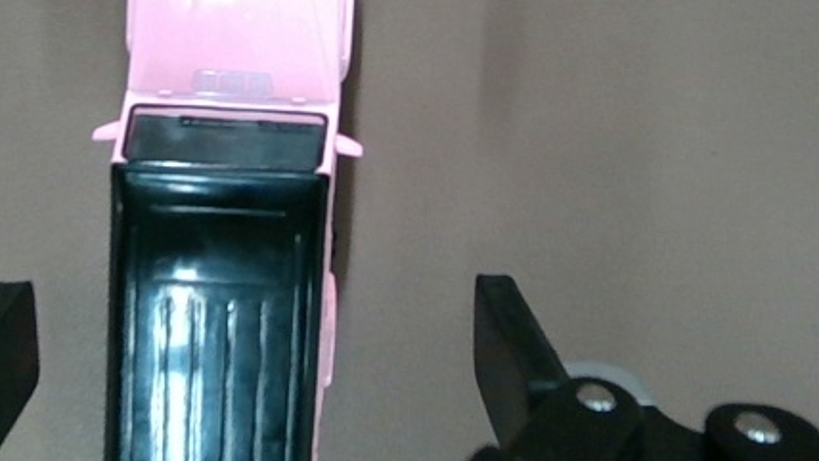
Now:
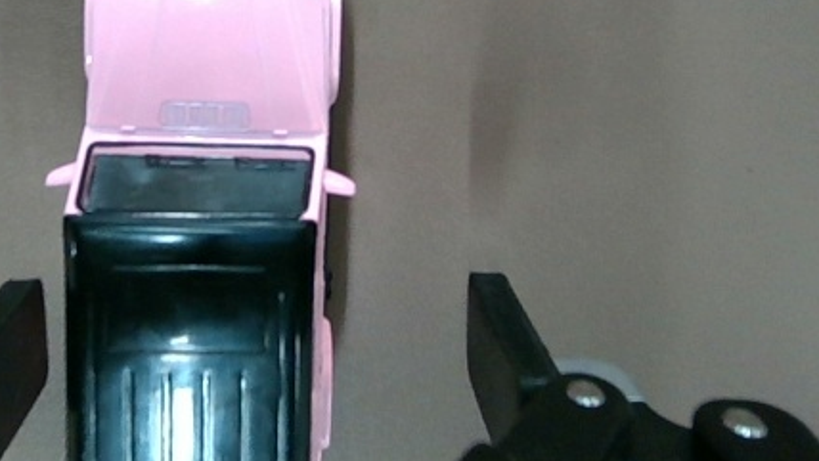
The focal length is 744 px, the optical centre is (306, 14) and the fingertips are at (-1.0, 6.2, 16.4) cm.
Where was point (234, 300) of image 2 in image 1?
[256, 239]
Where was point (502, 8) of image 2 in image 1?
out of view
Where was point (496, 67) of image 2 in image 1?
[491, 51]
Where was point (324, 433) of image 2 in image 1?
[327, 372]
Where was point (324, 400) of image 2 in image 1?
[328, 343]
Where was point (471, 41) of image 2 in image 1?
[469, 27]
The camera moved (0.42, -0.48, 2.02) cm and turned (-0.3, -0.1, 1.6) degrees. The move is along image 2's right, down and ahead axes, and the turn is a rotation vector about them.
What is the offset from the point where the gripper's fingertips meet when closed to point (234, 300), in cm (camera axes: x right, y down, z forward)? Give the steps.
In image 1: (256, 239)
Lens distortion: small
Corrected for the turn = (256, 239) rotated by (0.3, 0.1, -1.6) degrees = (264, 236)
Parallax in y = 236 − 300 = -64 px
Pixels from centre = 236 − 14 = 222 px
Depth = (focal length × move down − pixels from centre × move ahead) ÷ parallax = (744 × (-0.48) − 222 × 2.02) ÷ (-64) = (-357.12 − 448.44) ÷ (-64) = -805.56 ÷ (-64) = 12.6 cm
Right of the camera = (x − centre x) × depth ÷ focal length = (234 − 306) × 12.6 ÷ 744 = -1.2 cm
Down from the camera = (y − centre y) × depth ÷ focal length = (300 − 14) × 12.6 ÷ 744 = 4.8 cm
Offset = (right, down, depth) − fingertips = (-1.2, 4.8, 12.6) − (-1.0, 6.2, 16.4) = (-0.2, -1.4, -3.8) cm
If I closed now, would that point be between the fingertips? maybe
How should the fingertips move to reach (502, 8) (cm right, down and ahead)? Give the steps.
In image 1: out of view, so can't triangulate
Estimated depth ≈ 17.2 cm
Right of the camera = (x − centre x) × depth ÷ focal length = (502 − 306) × 17.2 ÷ 744 = 4.5 cm
Down from the camera = (y − centre y) × depth ÷ focal length = (8 − 14) × 17.2 ÷ 744 = -0.1 cm
Offset = (right, down, depth) − fingertips = (4.5, -0.1, 17.2) − (-1.0, 6.2, 16.4) = (5.5, -6.3, 0.8) cm
If I closed now, would that point be between the fingertips? no
